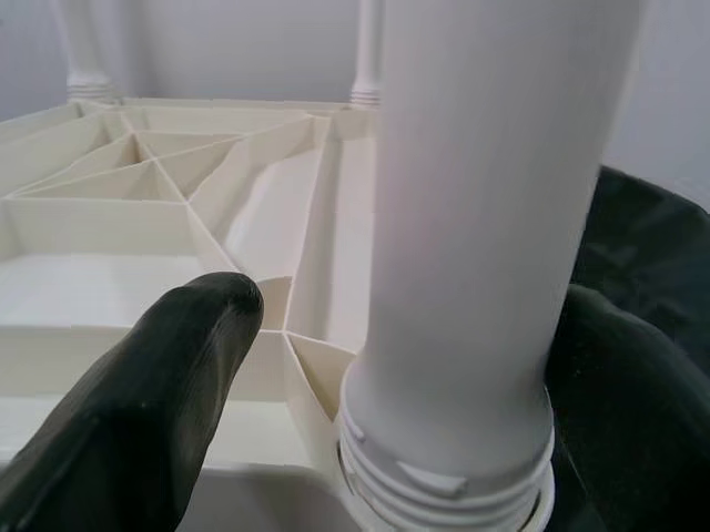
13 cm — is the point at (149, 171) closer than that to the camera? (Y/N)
N
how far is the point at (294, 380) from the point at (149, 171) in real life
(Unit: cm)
22 cm
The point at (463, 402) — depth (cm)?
8 cm
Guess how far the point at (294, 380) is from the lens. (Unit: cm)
14 cm
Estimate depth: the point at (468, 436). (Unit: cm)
8 cm
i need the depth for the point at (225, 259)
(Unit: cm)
20 cm
